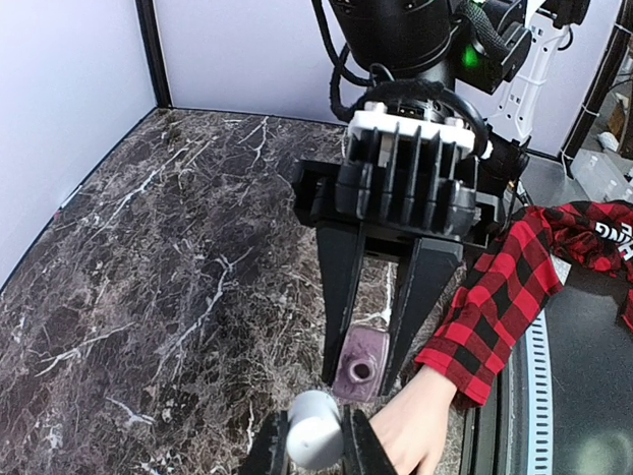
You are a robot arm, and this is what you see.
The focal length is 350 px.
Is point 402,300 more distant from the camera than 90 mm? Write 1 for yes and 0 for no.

1

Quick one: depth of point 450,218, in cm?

roughly 7.7 cm

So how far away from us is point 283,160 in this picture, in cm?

roughly 62.7 cm

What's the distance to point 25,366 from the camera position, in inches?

roughly 13.4 in

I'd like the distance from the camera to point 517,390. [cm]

roughly 35.5 cm

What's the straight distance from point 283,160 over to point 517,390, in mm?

roughly 527 mm

